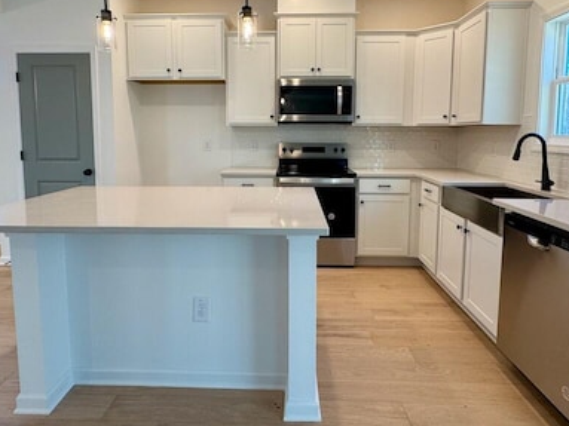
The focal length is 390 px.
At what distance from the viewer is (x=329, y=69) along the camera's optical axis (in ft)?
11.8

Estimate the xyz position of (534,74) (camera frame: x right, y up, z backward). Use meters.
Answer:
(1.84, 1.04, -2.76)

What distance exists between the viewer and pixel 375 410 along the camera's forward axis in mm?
1968

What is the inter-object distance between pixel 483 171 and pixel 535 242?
194 cm

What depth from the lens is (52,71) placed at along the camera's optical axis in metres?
3.48

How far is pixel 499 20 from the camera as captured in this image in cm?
284

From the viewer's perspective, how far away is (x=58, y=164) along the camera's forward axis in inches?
145

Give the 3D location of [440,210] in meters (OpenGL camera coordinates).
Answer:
(1.26, 0.05, -3.15)

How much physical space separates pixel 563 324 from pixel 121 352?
2096mm

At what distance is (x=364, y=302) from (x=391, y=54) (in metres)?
2.37

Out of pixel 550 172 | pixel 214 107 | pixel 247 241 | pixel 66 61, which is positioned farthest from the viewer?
pixel 214 107

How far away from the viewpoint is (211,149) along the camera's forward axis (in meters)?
4.24

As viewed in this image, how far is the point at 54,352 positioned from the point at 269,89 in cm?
280

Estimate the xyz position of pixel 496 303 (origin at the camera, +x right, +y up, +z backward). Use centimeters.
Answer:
(124, -51, -235)

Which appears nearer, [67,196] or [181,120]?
[67,196]

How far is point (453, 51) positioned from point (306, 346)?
295cm

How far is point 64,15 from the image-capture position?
3.38 metres

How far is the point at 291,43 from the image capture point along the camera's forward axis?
3556 millimetres

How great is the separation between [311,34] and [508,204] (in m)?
2.42

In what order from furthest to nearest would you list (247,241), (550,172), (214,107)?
(214,107), (550,172), (247,241)

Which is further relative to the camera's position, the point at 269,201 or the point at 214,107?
the point at 214,107

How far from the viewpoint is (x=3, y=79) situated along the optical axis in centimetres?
350

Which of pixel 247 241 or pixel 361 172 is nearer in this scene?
pixel 247 241
